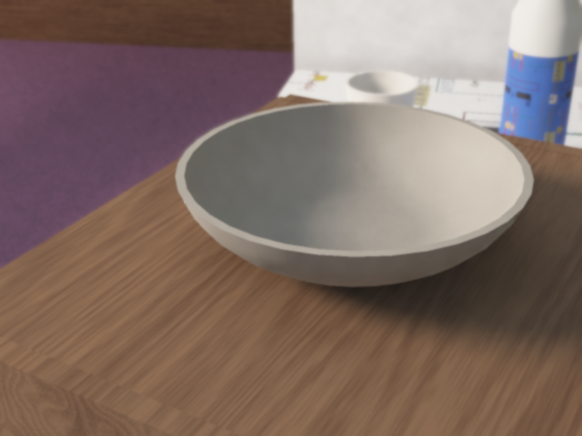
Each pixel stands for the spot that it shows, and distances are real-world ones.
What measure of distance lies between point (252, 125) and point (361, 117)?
0.149 ft

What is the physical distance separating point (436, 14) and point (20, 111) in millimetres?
2496

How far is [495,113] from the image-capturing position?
3.796 ft

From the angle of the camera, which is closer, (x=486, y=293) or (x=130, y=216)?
(x=486, y=293)

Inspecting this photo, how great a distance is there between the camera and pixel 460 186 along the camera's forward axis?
0.311m

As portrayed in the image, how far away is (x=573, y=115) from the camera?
1.143m

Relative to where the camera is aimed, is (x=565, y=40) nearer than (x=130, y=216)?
No

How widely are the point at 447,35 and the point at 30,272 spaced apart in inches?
43.21

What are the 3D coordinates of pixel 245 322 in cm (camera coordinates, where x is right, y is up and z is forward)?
(-1.4, -3.2, 25.7)

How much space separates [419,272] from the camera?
0.247m

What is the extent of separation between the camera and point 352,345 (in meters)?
0.246

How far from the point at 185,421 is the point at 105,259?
9.1 centimetres

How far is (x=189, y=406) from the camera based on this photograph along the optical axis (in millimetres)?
224

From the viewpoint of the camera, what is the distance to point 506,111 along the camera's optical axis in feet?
3.131

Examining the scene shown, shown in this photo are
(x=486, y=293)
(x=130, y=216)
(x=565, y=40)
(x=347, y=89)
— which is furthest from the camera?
(x=347, y=89)

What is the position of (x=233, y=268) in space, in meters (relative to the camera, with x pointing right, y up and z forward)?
(-0.020, -0.017, 0.285)

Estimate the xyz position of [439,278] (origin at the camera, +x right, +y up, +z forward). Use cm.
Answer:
(4.9, -2.0, 27.7)

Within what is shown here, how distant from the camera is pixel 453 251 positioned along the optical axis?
0.242 meters

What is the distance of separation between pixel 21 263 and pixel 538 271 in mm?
177

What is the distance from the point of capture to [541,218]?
0.312m

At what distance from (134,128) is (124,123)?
75mm

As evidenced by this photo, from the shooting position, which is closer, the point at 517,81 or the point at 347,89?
the point at 517,81

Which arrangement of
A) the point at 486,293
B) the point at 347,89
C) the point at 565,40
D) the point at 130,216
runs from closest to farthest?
the point at 486,293 < the point at 130,216 < the point at 565,40 < the point at 347,89
